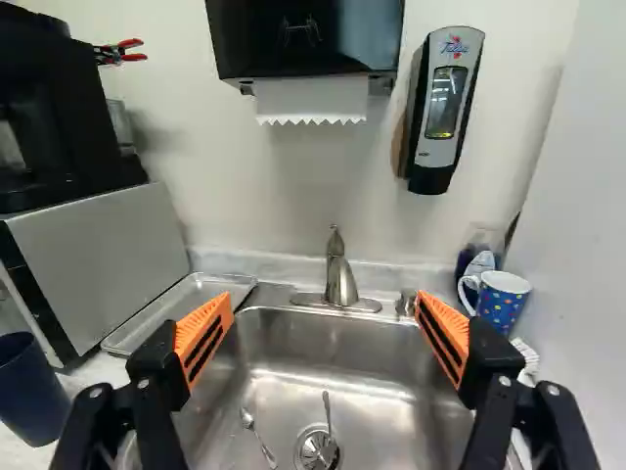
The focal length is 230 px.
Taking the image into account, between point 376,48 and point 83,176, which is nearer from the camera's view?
point 376,48

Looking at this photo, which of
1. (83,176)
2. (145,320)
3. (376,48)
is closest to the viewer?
(376,48)

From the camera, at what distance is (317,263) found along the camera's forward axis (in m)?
0.722

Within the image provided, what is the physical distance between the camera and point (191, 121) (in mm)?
633

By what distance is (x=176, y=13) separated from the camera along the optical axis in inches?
20.92

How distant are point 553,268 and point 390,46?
478 millimetres

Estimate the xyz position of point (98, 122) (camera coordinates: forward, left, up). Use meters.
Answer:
(0.488, 0.481, 0.262)

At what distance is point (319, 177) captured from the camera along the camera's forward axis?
2.102ft

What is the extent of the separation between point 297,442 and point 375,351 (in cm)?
27.9

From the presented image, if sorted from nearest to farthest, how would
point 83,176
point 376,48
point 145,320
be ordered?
point 376,48 < point 83,176 < point 145,320

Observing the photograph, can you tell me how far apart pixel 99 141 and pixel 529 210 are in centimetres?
95.0

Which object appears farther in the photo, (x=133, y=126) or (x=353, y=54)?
(x=133, y=126)

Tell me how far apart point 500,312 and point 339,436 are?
46.1 cm

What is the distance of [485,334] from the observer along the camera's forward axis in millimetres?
123

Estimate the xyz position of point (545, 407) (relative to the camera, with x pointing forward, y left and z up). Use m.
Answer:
(0.093, -0.093, -0.068)

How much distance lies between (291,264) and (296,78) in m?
0.490

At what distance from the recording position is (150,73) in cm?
59.8

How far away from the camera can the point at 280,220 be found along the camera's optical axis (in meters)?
0.713

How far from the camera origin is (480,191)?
58.3 cm

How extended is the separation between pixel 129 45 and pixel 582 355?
102.1 centimetres

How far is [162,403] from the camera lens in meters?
0.096

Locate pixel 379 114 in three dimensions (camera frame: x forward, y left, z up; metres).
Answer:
(0.555, -0.136, 0.311)

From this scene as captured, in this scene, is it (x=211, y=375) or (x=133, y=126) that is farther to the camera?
(x=133, y=126)
